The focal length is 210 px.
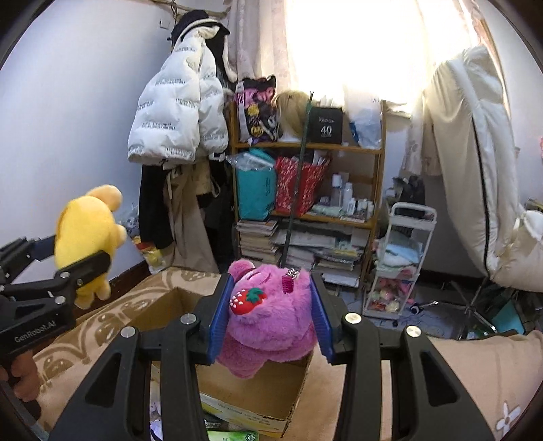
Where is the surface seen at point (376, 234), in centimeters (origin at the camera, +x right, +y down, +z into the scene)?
(50.2, 4.4, 90.1)

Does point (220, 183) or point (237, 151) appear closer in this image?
point (237, 151)

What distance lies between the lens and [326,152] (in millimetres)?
898

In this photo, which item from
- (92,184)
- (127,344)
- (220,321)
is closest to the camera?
(127,344)

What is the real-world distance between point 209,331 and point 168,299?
0.29m

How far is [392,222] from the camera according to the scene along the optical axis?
26.24 inches

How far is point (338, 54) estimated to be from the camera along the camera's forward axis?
74.7 centimetres

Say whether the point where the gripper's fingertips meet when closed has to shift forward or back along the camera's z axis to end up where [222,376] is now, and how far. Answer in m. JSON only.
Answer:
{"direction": "forward", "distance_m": 0.139}

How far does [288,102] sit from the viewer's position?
2.721 feet

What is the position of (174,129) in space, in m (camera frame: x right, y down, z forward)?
(-0.361, -0.357, 0.666)

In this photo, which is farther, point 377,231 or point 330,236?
point 330,236

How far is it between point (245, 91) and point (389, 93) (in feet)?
2.21

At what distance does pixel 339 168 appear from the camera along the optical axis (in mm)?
1059

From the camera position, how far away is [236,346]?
99 mm

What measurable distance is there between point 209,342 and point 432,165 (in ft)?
3.73

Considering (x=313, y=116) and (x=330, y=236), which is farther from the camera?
(x=330, y=236)

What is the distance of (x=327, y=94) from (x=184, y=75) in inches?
25.45

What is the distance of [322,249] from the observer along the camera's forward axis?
1003 millimetres

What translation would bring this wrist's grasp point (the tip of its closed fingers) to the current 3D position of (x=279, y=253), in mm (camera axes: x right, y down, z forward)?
(45, 114, 970)

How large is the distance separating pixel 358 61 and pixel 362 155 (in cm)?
51.2

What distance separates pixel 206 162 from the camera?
1.02 metres

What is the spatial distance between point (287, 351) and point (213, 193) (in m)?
1.10

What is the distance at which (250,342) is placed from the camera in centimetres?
8.5

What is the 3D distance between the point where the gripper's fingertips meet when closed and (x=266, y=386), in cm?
25.1

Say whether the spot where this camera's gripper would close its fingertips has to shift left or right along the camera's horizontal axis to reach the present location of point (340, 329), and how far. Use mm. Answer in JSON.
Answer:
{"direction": "right", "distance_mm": 25}

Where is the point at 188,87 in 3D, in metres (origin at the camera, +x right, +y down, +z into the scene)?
(-0.333, -0.558, 0.663)

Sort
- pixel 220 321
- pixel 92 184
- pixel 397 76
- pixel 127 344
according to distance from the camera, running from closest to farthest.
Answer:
pixel 127 344 < pixel 220 321 < pixel 397 76 < pixel 92 184
